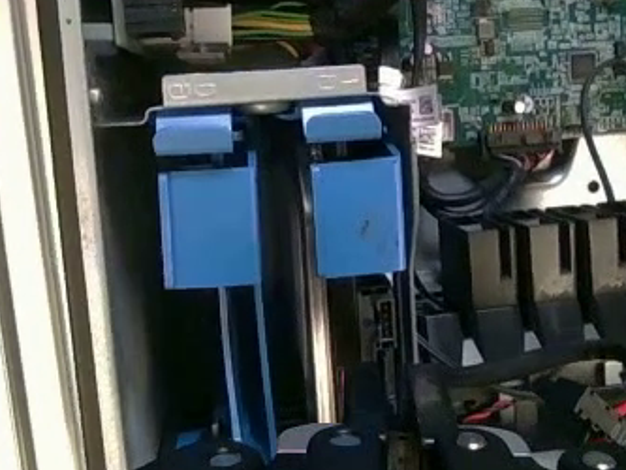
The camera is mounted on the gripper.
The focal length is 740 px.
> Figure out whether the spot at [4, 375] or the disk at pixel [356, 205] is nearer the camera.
The disk at pixel [356, 205]
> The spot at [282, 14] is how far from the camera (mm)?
223 mm
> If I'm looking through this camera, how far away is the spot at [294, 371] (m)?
0.213 m
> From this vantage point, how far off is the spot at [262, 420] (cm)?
21.6 cm
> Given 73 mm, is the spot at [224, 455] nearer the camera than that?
No
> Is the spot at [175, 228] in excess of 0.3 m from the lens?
No
